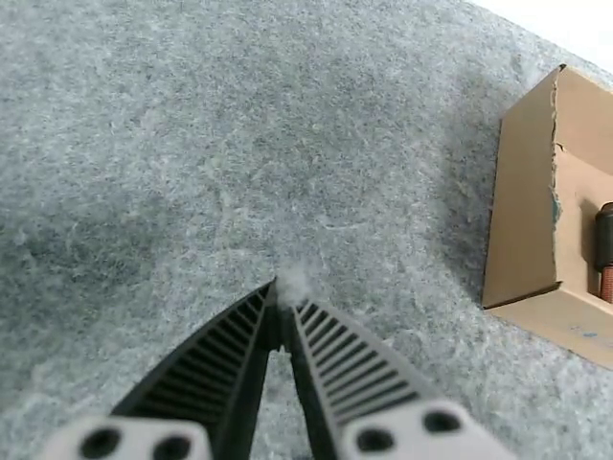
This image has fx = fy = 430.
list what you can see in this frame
A cardboard box holding a dark and orange-red object, a grey felt-like surface, a white area in the corner, and the gripper's ribbed black fingers.
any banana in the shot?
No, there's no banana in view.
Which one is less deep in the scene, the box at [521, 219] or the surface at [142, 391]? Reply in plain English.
Closer: the surface at [142, 391]
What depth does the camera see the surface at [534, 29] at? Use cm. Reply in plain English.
Approximately 36.8 cm.
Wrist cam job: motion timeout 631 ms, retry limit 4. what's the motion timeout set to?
631 ms
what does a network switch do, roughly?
Forwards data between devices on a local network
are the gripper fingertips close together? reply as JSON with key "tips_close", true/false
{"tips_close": true}
